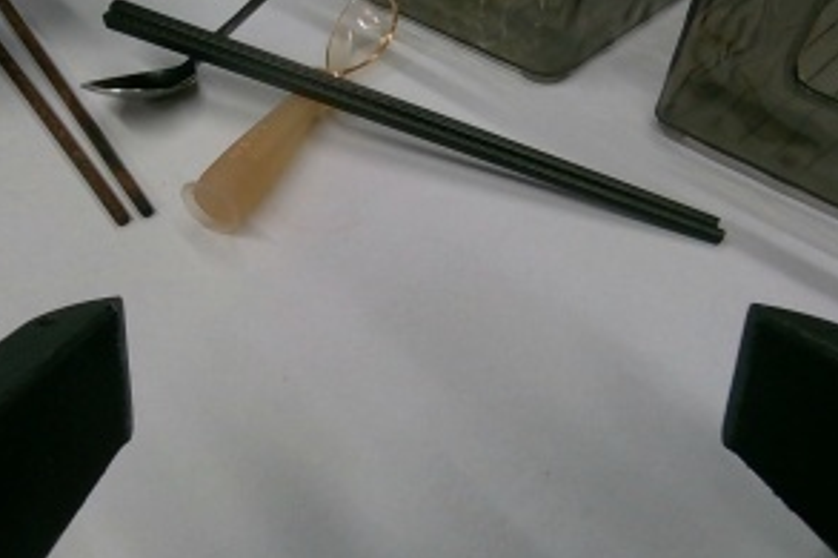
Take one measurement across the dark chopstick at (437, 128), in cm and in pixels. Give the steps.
Actual size ~ 23.2 cm
Endpoints: (109, 10), (722, 232)
Apparent size = sqrt((722 - 109)**2 + (232 - 10)**2) = 652 px
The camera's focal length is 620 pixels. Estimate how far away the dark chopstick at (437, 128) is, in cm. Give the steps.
Distance from the camera = focal length * actual size / apparent size = 620 * 23.2 / 652 = 22.1 cm
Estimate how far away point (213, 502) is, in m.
0.145
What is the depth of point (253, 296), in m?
0.183
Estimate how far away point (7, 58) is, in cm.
28.6
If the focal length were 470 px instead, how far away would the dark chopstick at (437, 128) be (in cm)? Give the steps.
Distance from the camera = focal length * actual size / apparent size = 470 * 23.2 / 652 = 16.7 cm
